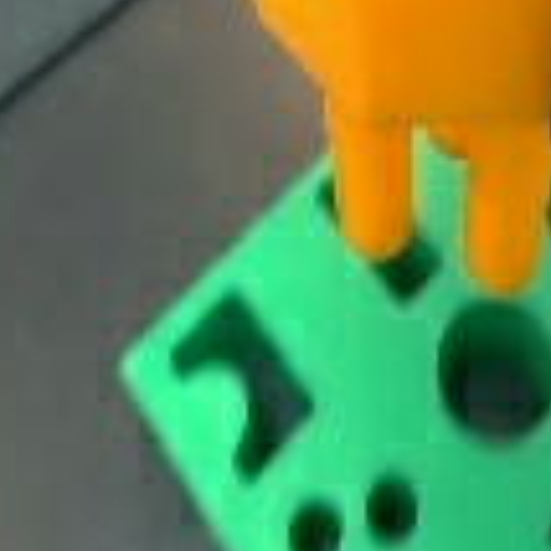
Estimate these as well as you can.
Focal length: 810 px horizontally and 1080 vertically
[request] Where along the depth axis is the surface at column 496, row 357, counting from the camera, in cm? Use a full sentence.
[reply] From the viewpoint of this photo, the surface at column 496, row 357 is 38.3 centimetres away.
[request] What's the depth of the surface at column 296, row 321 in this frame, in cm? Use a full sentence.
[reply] The camera is separated from the surface at column 296, row 321 by 36.5 centimetres.
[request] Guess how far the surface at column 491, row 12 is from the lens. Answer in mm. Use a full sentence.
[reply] From the lens, the surface at column 491, row 12 is about 120 millimetres away.
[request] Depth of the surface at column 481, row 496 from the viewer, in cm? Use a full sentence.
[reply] From where the picture was taken, the surface at column 481, row 496 is about 32.1 centimetres away.
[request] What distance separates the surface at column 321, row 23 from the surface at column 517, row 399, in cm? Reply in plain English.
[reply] Straight-line distance, the surface at column 321, row 23 to the surface at column 517, row 399: 27.7 centimetres.
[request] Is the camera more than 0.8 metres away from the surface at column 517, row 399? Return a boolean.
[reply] False
